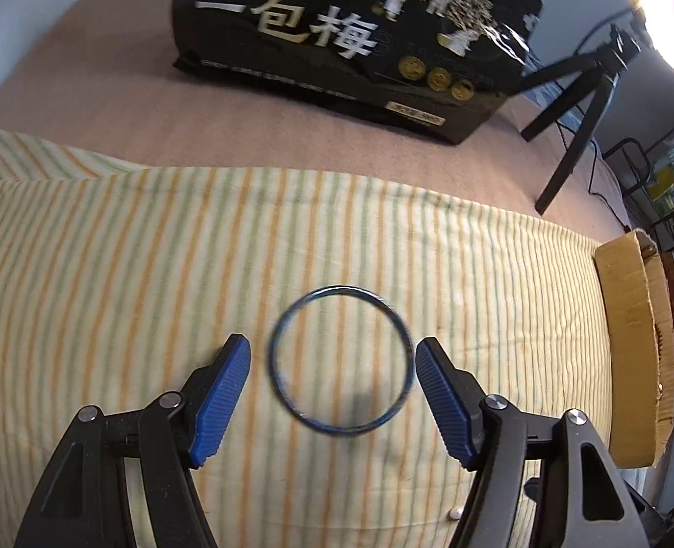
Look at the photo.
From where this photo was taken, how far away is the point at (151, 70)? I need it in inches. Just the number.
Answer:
5.9
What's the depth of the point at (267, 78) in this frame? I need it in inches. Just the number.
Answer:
6.5
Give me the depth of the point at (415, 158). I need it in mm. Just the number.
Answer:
199
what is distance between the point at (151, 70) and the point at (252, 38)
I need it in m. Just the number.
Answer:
0.085
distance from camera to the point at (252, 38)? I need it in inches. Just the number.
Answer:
5.3
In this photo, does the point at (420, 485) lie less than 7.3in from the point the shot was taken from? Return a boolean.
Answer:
true
